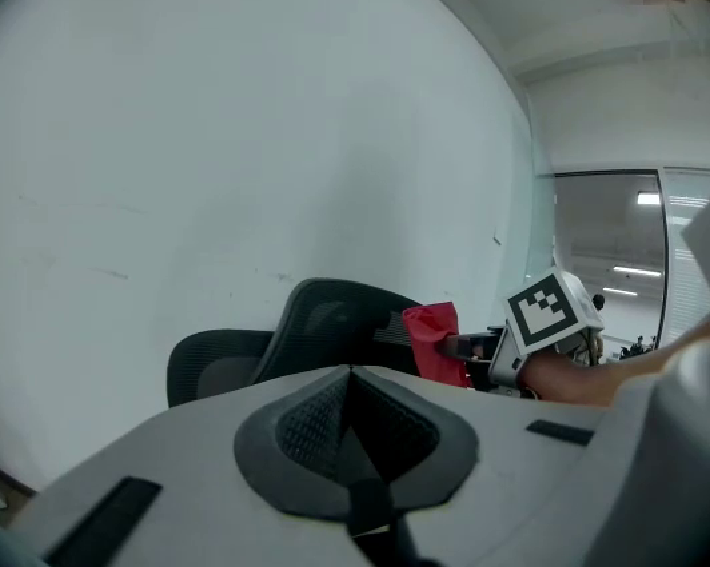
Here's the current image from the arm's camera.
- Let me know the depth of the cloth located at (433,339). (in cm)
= 26.9
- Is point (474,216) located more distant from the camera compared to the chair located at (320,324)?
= yes
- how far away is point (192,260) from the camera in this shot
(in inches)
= 10.2
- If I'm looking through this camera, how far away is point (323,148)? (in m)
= 0.336
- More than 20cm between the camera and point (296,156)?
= yes
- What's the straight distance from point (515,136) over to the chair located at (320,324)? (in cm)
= 151.1
